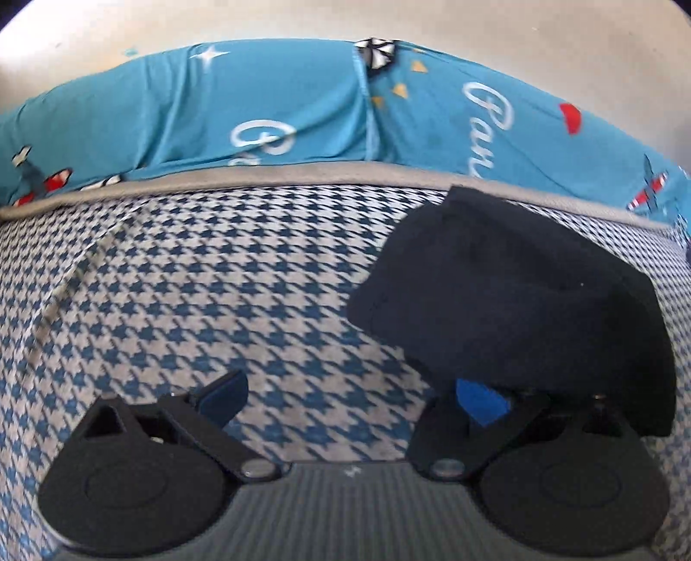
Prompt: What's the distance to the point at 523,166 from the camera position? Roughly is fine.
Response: 400 millimeters

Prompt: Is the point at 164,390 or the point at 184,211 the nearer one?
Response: the point at 164,390

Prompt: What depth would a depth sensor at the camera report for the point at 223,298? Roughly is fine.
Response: 226 millimeters

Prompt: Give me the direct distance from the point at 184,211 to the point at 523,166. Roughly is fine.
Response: 451 millimeters

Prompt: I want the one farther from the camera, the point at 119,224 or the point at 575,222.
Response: the point at 575,222

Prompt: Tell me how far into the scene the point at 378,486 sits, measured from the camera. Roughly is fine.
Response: 54 millimeters

